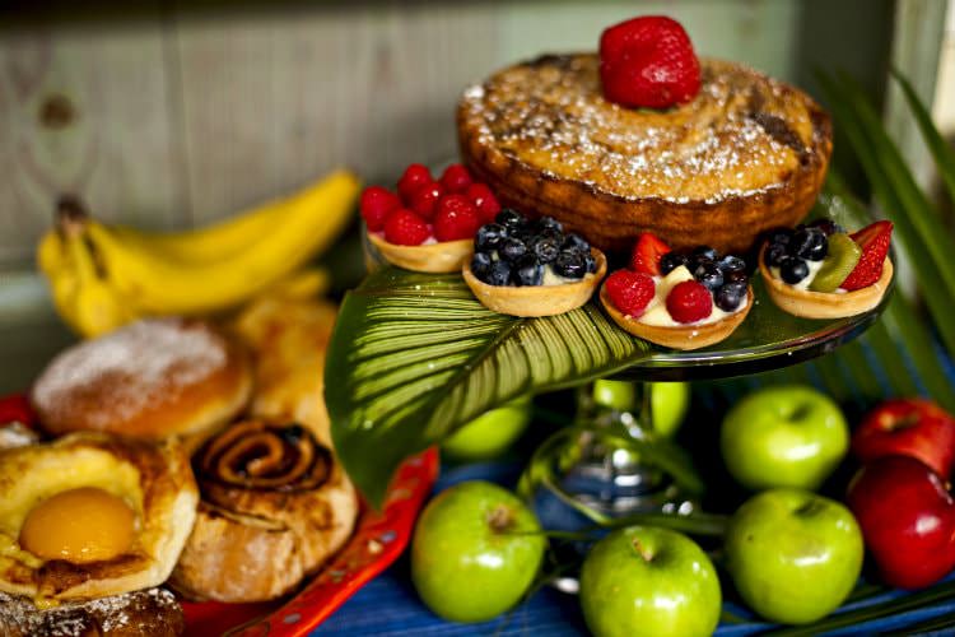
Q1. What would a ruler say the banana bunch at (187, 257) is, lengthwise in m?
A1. 0.195 m

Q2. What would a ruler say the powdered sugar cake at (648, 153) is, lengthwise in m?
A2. 0.179 m

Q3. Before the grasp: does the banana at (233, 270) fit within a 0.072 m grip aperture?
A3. yes

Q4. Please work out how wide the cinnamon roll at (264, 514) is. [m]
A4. 0.096 m

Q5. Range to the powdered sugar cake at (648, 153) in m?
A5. 0.677 m

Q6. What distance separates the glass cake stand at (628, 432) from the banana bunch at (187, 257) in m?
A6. 0.340 m

